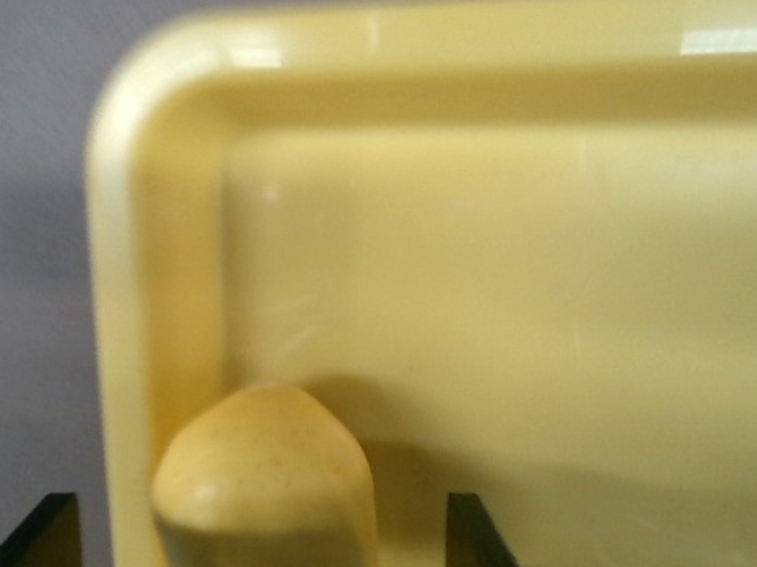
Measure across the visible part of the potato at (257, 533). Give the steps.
Physical span ≈ 5.3 cm
Edge pixels: (158, 533), (376, 533)
Span in pixels = 376 - 158 = 218 px
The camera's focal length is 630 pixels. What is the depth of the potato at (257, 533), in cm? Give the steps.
Distance from the camera = focal length · physical span / span in pixels = 630 · 5.3 / 218 = 15.3 cm
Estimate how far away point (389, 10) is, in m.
0.145
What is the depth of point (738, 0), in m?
0.127
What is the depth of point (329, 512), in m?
0.147
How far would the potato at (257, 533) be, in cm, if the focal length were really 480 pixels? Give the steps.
Distance from the camera = focal length · physical span / span in pixels = 480 · 5.3 / 218 = 11.7 cm
